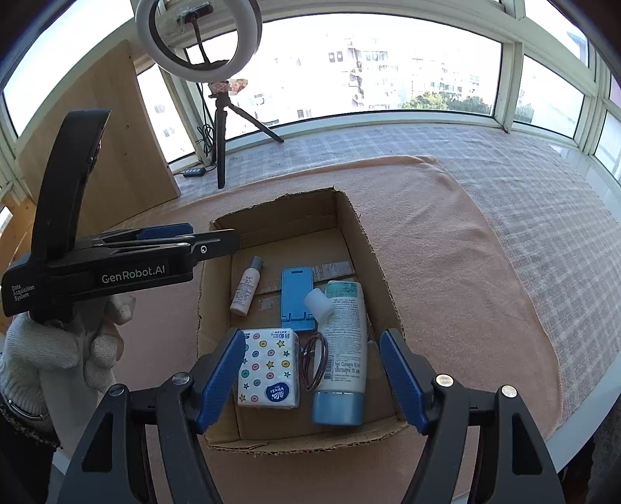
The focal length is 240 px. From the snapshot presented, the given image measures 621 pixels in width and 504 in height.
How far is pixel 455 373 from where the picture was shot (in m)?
0.199

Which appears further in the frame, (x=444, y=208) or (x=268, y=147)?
(x=268, y=147)

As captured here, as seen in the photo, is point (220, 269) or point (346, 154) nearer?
point (220, 269)

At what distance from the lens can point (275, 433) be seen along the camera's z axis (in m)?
0.193

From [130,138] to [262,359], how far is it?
0.514 meters

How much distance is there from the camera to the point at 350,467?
167mm

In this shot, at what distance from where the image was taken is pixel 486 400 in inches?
2.37

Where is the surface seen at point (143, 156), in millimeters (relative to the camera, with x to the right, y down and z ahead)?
(-360, -244, 379)

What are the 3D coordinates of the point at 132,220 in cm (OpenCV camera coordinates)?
(-43.9, -12.0, 46.3)

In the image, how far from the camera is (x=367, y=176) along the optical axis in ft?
1.270

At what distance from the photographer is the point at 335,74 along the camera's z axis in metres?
0.438

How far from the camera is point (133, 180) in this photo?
1.343 feet

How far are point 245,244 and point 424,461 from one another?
31.6 cm

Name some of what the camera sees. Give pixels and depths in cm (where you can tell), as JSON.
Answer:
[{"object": "blue cap", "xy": [338, 408], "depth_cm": 17.4}, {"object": "open cardboard box", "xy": [369, 254], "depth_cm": 22.9}, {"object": "small pink bottle", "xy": [245, 287], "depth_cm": 26.7}, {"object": "tissue pack", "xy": [270, 368], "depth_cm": 19.9}, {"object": "blue phone stand", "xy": [296, 299], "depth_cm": 26.6}, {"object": "dark red hair tie", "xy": [314, 361]}]

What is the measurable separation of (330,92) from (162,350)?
63.9 cm

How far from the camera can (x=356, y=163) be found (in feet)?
1.335

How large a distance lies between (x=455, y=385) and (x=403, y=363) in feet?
0.077

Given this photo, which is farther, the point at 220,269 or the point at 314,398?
the point at 220,269
